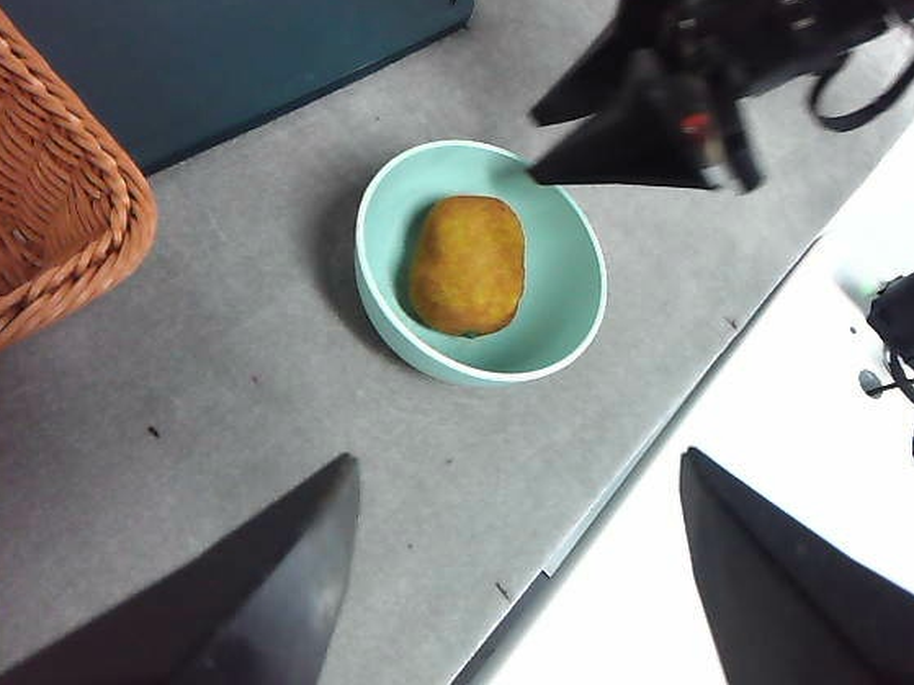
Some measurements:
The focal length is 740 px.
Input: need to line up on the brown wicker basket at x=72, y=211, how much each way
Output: left 16.5 centimetres and up 0.4 centimetres
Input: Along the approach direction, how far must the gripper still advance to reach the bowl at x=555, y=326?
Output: around 22.5 centimetres
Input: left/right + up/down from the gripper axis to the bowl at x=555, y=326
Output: right 1.5 centimetres and down 6.9 centimetres
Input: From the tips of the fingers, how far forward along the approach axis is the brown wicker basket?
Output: around 16.0 centimetres
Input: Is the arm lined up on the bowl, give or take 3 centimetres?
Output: no
